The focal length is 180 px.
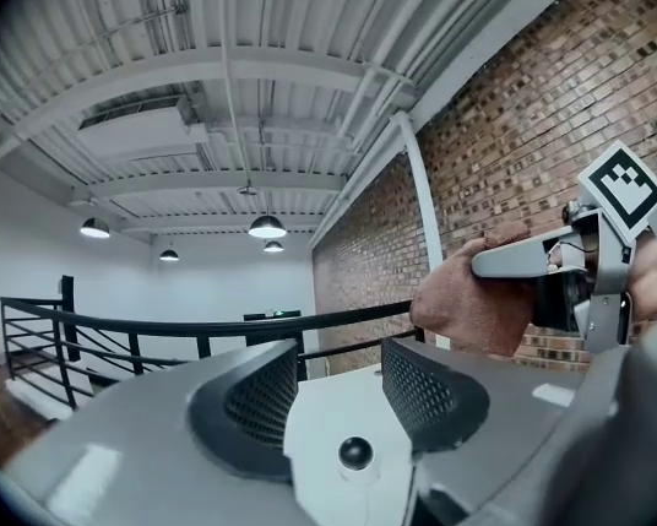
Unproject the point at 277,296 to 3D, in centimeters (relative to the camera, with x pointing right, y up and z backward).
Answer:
(-160.7, -105.0, -576.7)

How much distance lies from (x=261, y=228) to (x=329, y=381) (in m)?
2.04

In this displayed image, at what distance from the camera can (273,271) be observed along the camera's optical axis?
18.964 ft

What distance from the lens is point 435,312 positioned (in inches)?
7.42

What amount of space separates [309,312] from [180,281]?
13.606 feet

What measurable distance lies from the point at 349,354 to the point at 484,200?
3247mm

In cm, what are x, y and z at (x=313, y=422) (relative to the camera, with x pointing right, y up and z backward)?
(-5.3, -47.1, -45.8)

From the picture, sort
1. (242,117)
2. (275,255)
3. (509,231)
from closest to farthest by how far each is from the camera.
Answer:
(509,231)
(242,117)
(275,255)

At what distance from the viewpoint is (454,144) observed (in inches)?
38.06

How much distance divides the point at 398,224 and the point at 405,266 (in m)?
0.42

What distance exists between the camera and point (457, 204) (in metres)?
1.03

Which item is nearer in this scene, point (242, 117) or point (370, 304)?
point (242, 117)

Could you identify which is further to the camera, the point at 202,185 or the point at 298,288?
the point at 298,288

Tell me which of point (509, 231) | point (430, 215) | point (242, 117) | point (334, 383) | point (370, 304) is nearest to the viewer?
point (509, 231)

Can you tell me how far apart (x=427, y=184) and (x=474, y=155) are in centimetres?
37.9

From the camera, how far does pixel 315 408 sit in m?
0.53

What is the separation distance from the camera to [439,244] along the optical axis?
109.0 cm

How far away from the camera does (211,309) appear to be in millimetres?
5102

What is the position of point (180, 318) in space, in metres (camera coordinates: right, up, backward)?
(-4.483, -1.711, -4.794)

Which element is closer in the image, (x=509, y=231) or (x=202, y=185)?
(x=509, y=231)

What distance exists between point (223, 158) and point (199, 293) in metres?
4.35

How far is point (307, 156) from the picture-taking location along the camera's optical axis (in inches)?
96.76

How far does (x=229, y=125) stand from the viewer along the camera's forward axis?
1494 millimetres
